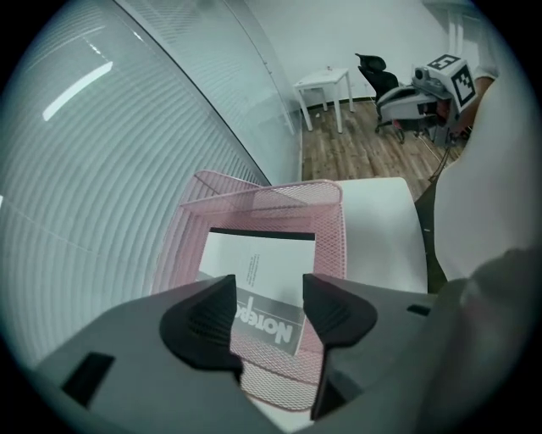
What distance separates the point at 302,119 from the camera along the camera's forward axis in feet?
7.200

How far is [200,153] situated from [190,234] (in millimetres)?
254

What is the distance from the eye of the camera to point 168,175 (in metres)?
0.263

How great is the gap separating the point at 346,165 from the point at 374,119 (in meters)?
1.343

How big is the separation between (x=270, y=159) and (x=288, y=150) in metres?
0.523

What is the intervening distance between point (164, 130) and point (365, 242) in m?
0.674

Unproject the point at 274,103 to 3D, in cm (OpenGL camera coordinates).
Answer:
(3.9, 101.3, -93.5)

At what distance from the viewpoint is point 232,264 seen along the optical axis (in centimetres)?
19.7

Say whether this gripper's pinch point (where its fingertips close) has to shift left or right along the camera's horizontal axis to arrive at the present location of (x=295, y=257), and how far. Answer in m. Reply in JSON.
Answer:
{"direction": "right", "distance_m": 0.026}

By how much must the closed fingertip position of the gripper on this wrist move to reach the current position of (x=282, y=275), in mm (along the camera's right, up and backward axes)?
(8, -26, -53)

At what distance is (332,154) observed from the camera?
60.16 inches

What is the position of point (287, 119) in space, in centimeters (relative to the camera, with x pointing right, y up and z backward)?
(19.7, 112.8, -127.2)

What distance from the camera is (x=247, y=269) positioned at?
0.606 feet

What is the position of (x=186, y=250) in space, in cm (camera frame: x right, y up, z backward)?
(-19.1, -7.9, -25.6)

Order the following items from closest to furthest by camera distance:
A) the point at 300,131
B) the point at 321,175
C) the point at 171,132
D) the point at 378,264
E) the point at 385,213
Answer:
the point at 171,132
the point at 378,264
the point at 385,213
the point at 321,175
the point at 300,131

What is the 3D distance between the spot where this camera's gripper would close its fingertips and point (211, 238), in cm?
17.6

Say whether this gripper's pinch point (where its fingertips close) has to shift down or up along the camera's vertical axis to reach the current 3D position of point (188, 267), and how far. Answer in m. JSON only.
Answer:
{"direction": "down", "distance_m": 0.062}

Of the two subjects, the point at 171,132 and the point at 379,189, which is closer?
the point at 171,132

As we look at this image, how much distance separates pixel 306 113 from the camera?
67.32 inches

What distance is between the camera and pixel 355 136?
151.6 centimetres

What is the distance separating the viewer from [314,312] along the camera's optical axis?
0.074m

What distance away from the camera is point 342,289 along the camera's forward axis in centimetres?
5.8

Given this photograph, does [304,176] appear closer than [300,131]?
Yes

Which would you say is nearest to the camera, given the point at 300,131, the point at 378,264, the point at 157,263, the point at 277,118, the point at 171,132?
the point at 157,263

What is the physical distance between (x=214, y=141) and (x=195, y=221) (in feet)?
0.993

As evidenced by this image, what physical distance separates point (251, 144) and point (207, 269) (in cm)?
59.3

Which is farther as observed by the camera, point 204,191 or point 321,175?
point 321,175
